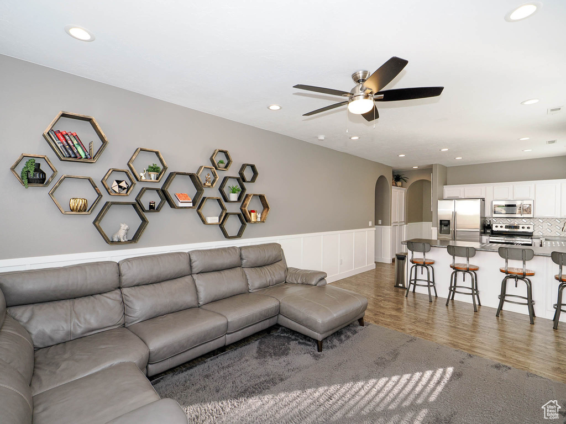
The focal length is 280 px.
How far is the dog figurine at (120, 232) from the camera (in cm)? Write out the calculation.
Edge pixels: (121, 223), (121, 241)
Actual span ≈ 19.9 cm
Span in the image = 241 - 223 = 18 px
Depth = focal length · actual span / span in the image = 280 · 19.9 / 18 = 309.6 cm
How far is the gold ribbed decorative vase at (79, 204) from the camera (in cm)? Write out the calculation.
Edge pixels: (69, 205), (87, 205)
Actual span ≈ 18.1 cm
Span in the image = 87 - 69 = 18 px
Depth = focal length · actual span / span in the image = 280 · 18.1 / 18 = 281.6 cm
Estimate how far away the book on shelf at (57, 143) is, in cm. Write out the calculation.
Edge pixels: (49, 130), (68, 157)
Actual span ≈ 30.5 cm
Span in the image = √((68 - 49)² + (157 - 130)²) = 33 px
Depth = focal length · actual span / span in the image = 280 · 30.5 / 33 = 258.8 cm
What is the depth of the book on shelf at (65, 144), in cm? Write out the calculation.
Edge pixels: (56, 130), (73, 157)
Actual span ≈ 30.2 cm
Span in the image = √((73 - 56)² + (157 - 130)²) = 32 px
Depth = focal length · actual span / span in the image = 280 · 30.2 / 32 = 264.2 cm
